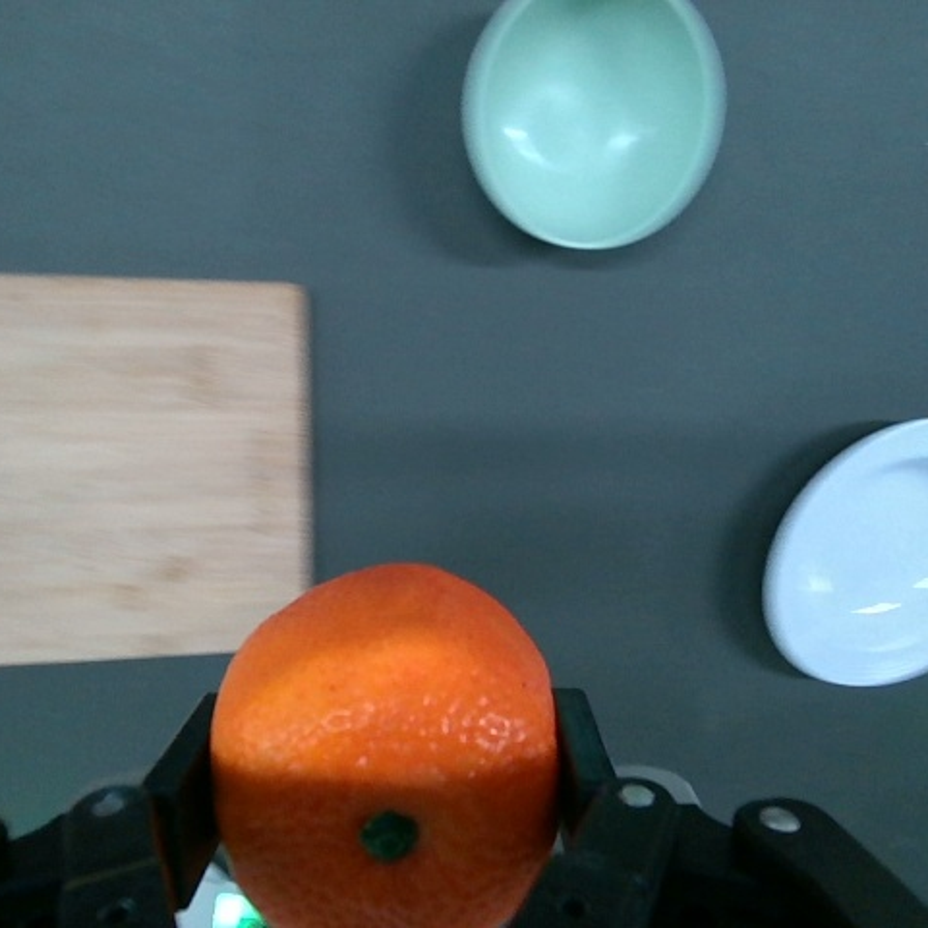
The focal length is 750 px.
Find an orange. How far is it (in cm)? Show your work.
Pixel: (387, 745)
Opposite edges: (209, 745), (557, 745)
Size in pixels = 557 − 209 = 348 px
True size ≈ 6.1 cm
Distance = focal length × true size ÷ size in pixels = 750 × 6.1 ÷ 348 = 13.1 cm
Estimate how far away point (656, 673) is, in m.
0.577
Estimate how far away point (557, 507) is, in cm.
51.3
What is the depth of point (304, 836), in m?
0.123
